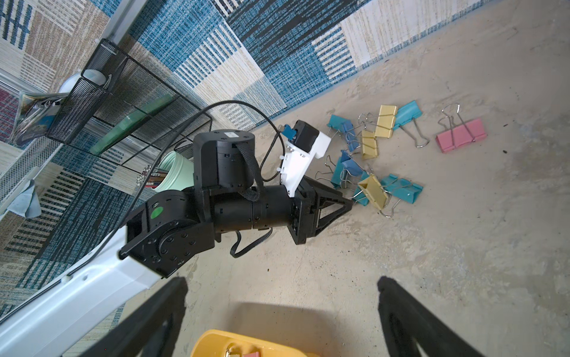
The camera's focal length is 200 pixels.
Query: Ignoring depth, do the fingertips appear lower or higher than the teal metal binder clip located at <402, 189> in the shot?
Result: In the shot, the fingertips appear lower than the teal metal binder clip located at <402, 189>.
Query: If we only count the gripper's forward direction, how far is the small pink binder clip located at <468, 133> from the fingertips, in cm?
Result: Roughly 21.7cm ahead of the tips.
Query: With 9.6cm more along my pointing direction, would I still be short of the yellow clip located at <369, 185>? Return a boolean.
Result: True
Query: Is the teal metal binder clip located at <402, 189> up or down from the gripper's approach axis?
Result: Shift down.
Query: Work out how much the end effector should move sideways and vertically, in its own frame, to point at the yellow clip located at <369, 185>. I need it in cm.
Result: It's 12.7cm right and 5.4cm down.
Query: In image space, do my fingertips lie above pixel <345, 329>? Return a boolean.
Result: True.
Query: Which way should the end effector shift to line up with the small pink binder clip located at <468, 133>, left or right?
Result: Right!
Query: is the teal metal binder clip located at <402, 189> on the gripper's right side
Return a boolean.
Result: True
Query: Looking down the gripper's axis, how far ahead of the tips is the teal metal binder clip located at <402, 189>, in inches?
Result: 7.8in more.
